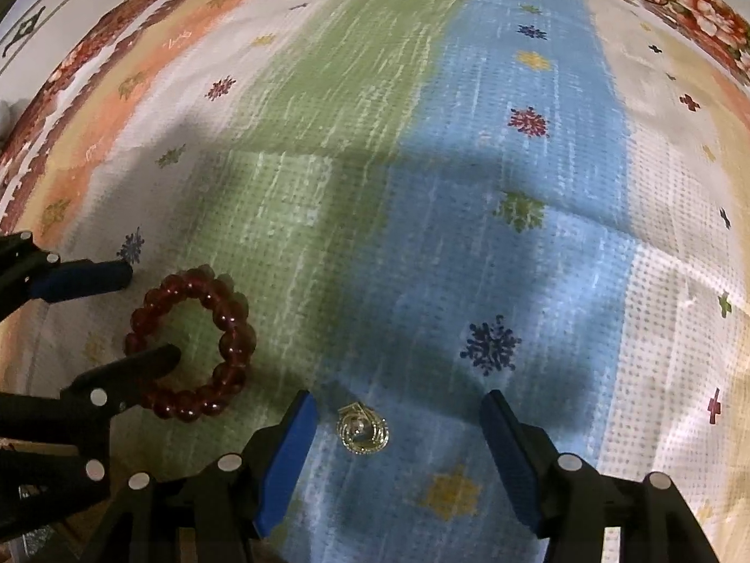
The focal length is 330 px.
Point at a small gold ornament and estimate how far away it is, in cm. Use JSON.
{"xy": [362, 431], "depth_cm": 11.6}
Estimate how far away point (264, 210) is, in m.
0.14
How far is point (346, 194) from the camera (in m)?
0.13
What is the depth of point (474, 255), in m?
0.13
